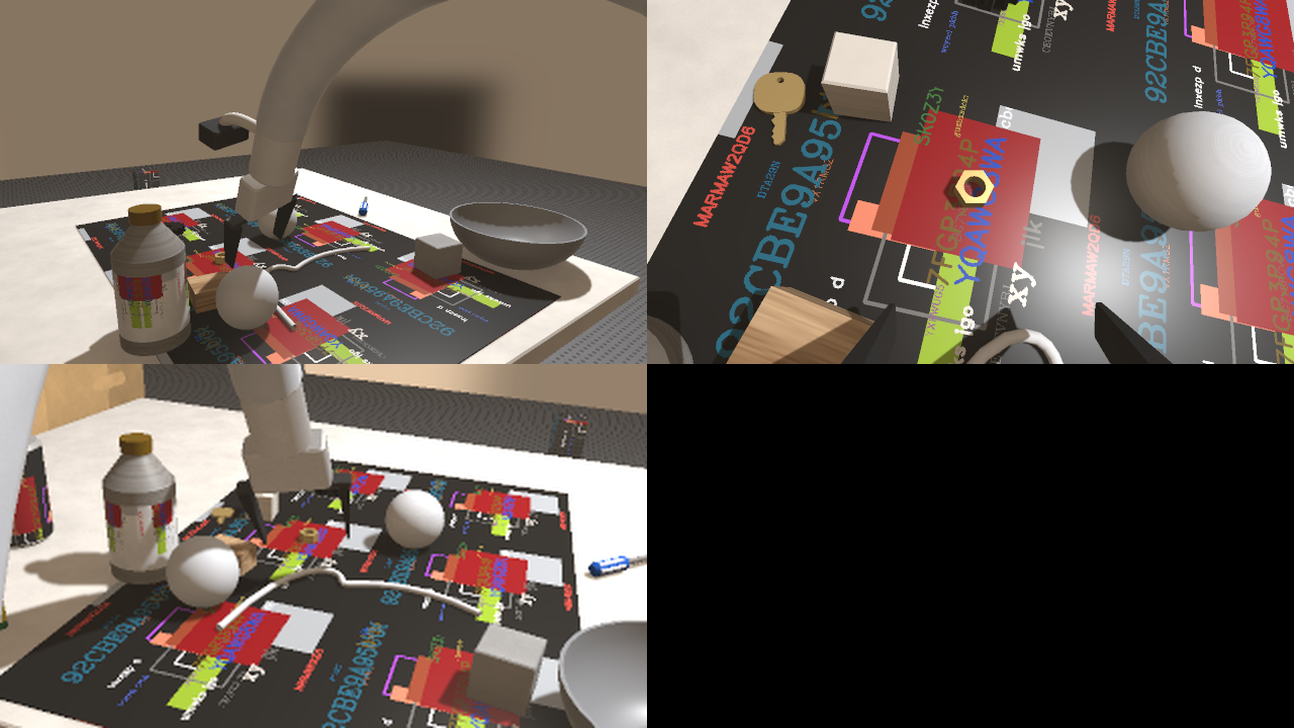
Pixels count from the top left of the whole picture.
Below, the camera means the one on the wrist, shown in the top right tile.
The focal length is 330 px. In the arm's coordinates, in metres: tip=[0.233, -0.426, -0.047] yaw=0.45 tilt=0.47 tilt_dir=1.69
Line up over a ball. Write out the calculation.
Ball: pixel (1198, 171)
Going straight down, the gripper lands at: (979, 314)
Gap right in the image ≈ 0.096 m
Gap up in the image ≈ 0.065 m
Image right, in the arm's axes = (cos(yaw), sin(yaw)) = (cos(0.45), sin(0.45)) = (0.900, 0.435)
Image up, in the arm's axes = (-sin(yaw), cos(yaw)) = (-0.435, 0.900)
Move = gap right × image right + gap up × image up = 0.096 × (0.900, 0.435) + 0.065 × (-0.435, 0.900) = (0.058, 0.100) m
New position = tip + move = (0.233, -0.426) + (0.058, 0.100) = (0.291, -0.326) m
Length of the move = √(0.058² + 0.100²) = 0.116 m
Lined up before moving (within 0.02 m)? 0.116 ≥ 0.02, so no
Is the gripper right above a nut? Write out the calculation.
Nut: pixel (977, 180)
Going straight down, the gripper lands at: (979, 314)
Gap right in the image ≈ 0.000 m
Gap up in the image ≈ 0.073 m
Image right, in the arm's axes = (cos(yaw), sin(yaw)) = (cos(0.45), sin(0.45)) = (0.900, 0.435)
Image up, in the arm's axes = (-sin(yaw), cos(yaw)) = (-0.435, 0.900)
Move = gap right × image right + gap up × image up = 0.000 × (0.900, 0.435) + 0.073 × (-0.435, 0.900) = (-0.032, 0.066) m
New position = tip + move = (0.233, -0.426) + (-0.032, 0.066) = (0.201, -0.360) m
Length of the move = √((-0.032)² + 0.066²) = 0.073 m
Lined up (within 0.02 m)? 0.073 ≥ 0.02, so no
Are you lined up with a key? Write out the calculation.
Key: pixel (780, 99)
Going straight down, the gripper lands at: (979, 314)
Gap right in the image ≈ -0.117 m
Gap up in the image ≈ 0.117 m
Image right, in the arm's axes = (cos(yaw), sin(yaw)) = (cos(0.45), sin(0.45)) = (0.900, 0.435)
Image up, in the arm's axes = (-sin(yaw), cos(yaw)) = (-0.435, 0.900)
Move = gap right × image right + gap up × image up = -0.117 × (0.900, 0.435) + 0.117 × (-0.435, 0.900) = (-0.156, 0.054) m
New position = tip + move = (0.233, -0.426) + (-0.156, 0.054) = (0.077, -0.372) m
Length of the move = √((-0.156)² + 0.054²) = 0.165 m
Lined up (within 0.02 m)? 0.165 ≥ 0.02, so no
